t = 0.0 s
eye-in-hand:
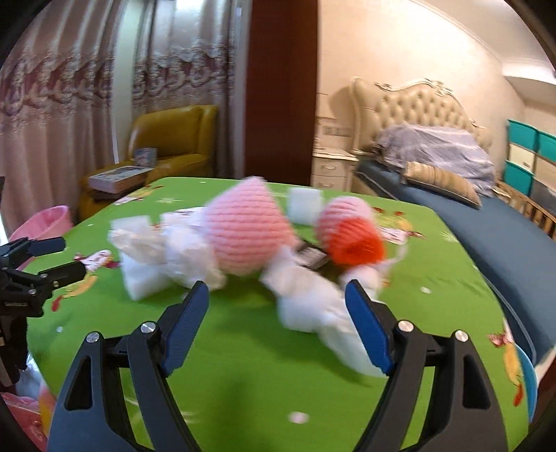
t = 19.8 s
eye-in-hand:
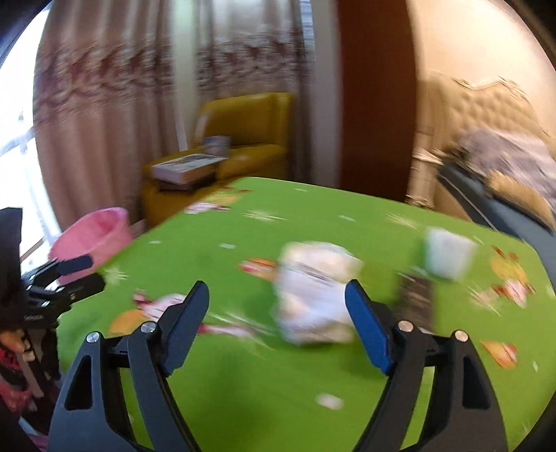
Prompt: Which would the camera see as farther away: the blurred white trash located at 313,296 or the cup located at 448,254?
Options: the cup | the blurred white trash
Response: the cup

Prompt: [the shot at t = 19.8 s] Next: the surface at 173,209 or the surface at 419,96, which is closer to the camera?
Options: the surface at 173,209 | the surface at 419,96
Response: the surface at 419,96

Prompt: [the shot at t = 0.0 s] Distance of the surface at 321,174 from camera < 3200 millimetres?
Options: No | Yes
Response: Yes

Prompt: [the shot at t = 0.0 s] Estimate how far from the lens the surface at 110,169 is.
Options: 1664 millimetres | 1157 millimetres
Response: 1157 millimetres

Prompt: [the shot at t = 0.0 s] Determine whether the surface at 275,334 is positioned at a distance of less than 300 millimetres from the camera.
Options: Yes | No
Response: Yes

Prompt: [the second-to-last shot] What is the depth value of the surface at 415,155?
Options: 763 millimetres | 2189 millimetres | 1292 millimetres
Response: 1292 millimetres

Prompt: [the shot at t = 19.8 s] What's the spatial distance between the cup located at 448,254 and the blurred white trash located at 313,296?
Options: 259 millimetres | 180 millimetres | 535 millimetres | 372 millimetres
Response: 180 millimetres

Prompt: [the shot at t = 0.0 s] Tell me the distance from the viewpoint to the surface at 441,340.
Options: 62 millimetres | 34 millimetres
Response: 62 millimetres

